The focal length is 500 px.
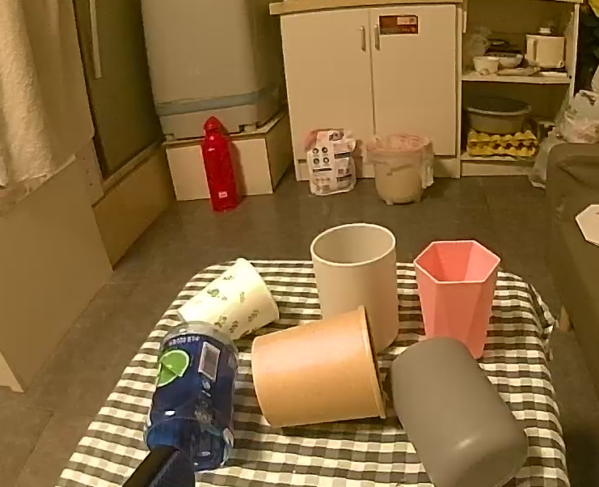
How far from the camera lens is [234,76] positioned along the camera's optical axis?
6.349 feet

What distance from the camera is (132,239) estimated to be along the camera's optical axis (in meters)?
1.950

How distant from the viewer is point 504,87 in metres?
1.990

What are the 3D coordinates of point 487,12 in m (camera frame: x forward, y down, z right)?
(1.879, -1.021, 0.747)

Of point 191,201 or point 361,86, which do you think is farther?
point 191,201

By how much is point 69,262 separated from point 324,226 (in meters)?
0.910

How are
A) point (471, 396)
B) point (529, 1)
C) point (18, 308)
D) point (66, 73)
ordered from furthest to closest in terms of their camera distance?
point (529, 1), point (66, 73), point (18, 308), point (471, 396)

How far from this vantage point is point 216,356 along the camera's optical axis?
0.384 m

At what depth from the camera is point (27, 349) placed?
1.286 metres

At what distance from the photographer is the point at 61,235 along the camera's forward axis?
1479mm

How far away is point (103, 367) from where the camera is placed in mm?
1295

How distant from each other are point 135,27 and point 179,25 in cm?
22.0

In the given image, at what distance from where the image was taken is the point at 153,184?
2104mm

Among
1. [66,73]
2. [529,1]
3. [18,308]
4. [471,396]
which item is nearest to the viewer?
[471,396]

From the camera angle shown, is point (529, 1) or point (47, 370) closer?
point (47, 370)

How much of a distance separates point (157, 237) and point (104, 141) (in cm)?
43.9

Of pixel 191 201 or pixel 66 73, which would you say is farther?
pixel 191 201

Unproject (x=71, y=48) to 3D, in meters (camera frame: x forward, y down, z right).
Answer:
(1.422, -0.639, -0.764)

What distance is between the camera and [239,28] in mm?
1827

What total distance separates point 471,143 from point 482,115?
5.19 inches

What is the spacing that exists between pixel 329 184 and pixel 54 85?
3.766 ft

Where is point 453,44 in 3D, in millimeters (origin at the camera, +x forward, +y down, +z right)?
(1783, -797, 562)

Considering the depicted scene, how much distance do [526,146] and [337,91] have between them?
834 millimetres
